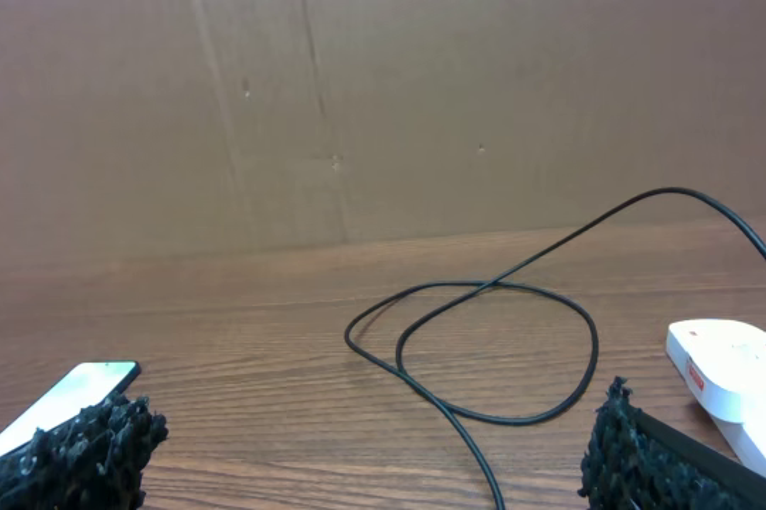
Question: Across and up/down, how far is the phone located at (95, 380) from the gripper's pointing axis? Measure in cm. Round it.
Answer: 27 cm to the left; 22 cm down

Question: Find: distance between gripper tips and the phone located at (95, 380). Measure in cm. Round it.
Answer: 44 cm

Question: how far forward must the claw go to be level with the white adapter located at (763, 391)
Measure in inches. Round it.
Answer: 5 in

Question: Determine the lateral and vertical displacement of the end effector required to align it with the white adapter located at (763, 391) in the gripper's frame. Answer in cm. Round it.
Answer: 22 cm to the right; 11 cm down

